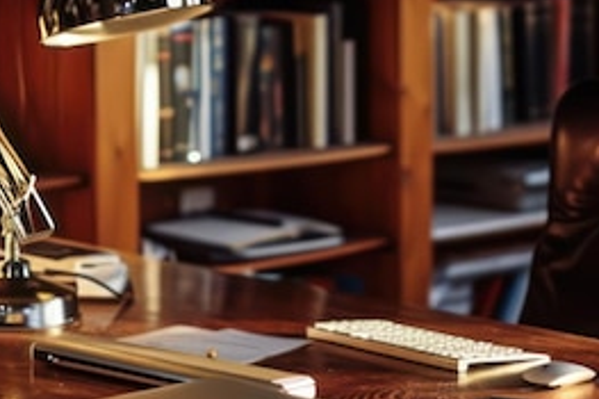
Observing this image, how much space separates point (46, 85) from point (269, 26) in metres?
0.53

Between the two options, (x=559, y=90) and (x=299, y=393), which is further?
(x=559, y=90)

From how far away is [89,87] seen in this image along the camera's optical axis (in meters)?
3.52

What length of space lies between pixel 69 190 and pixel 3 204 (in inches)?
32.2

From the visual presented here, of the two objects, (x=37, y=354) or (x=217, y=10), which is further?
(x=217, y=10)

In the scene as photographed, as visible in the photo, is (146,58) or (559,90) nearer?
(146,58)

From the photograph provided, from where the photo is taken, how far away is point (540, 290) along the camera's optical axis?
295 cm

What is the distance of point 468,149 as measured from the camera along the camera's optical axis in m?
4.28

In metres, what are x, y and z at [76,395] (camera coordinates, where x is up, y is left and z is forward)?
(-0.21, 0.24, 2.30)

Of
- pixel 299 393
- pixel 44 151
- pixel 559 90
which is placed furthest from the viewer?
pixel 559 90

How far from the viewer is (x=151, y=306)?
2807 millimetres

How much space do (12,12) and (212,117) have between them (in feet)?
1.43

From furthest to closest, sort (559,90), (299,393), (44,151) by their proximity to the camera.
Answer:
(559,90) > (44,151) > (299,393)

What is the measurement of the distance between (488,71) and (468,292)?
1.50ft

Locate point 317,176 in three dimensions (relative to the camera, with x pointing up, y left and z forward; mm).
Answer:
(46, -37, 4189)

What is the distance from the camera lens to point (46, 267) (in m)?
2.92

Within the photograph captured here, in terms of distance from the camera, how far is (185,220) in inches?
156

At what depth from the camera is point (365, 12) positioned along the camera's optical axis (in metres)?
4.04

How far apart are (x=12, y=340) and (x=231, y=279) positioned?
0.47 m

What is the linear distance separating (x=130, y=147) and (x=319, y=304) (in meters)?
0.87

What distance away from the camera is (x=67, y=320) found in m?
2.71

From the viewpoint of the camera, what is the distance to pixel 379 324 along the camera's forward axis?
2.61m

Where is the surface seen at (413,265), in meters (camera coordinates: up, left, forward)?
(-0.13, -0.22, 4.06)
